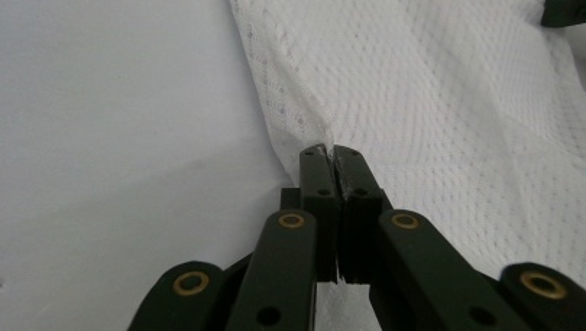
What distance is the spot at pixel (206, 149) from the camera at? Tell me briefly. The depth of the spot at pixel (206, 149) is 11.1cm.
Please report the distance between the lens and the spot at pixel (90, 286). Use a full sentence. The distance from the camera to the spot at pixel (90, 286) is 8.7cm.
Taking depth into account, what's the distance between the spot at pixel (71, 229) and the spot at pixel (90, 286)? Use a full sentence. The spot at pixel (90, 286) lies at a distance from the spot at pixel (71, 229) of about 1.7cm.
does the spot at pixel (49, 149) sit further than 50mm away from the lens yes
